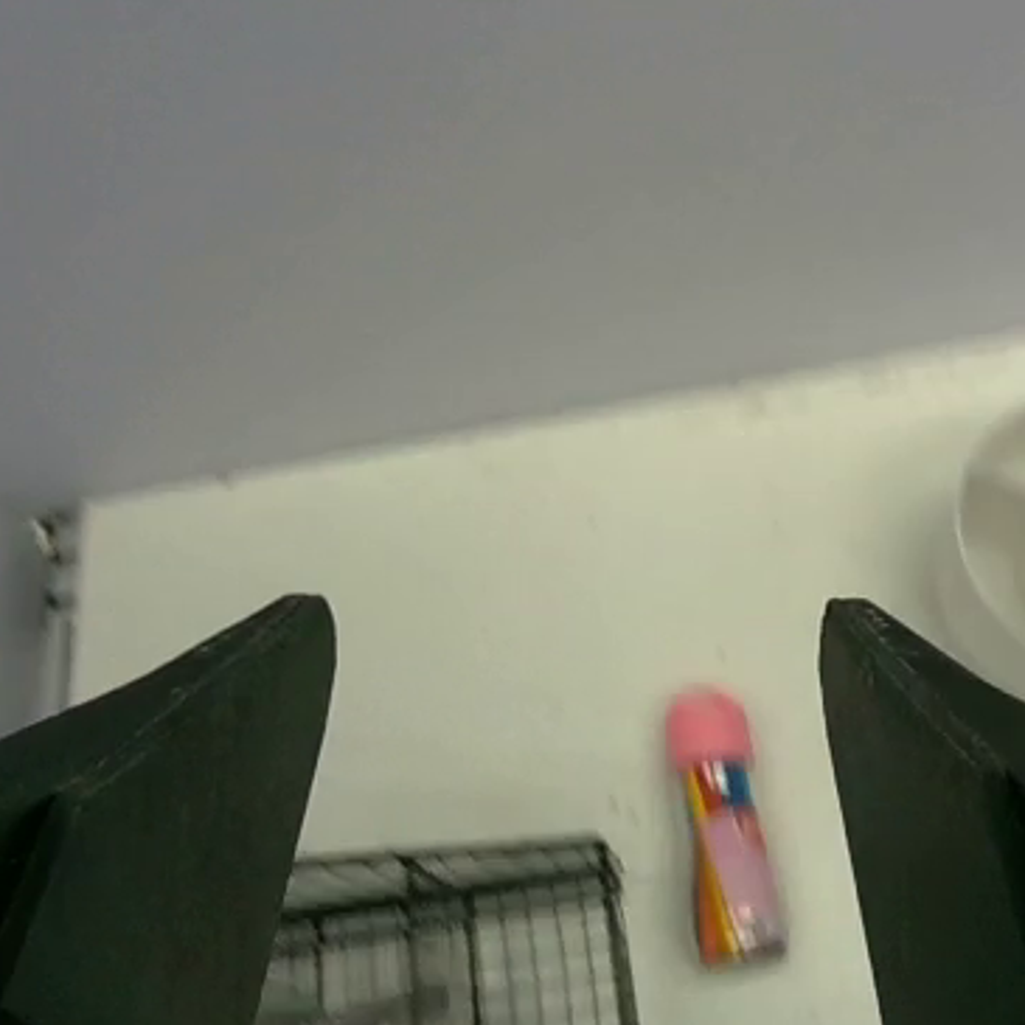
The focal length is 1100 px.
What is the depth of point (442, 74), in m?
0.439
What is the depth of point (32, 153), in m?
0.444
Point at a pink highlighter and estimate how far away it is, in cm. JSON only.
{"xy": [706, 720], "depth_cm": 53.9}
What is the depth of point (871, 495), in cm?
62.3
